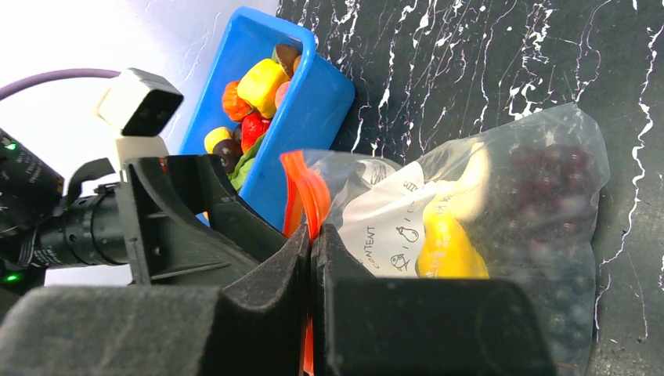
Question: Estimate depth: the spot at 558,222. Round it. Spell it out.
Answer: twenty-nine centimetres

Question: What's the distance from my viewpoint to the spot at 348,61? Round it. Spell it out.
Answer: fifty-five centimetres

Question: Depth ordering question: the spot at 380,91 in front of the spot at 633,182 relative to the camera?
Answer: no

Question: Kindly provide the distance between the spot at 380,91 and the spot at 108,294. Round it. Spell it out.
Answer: forty-nine centimetres

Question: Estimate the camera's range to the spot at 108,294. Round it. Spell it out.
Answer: three centimetres

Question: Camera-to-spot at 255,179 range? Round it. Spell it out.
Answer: forty-six centimetres

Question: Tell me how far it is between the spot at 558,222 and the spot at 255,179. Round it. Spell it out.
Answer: thirty-five centimetres

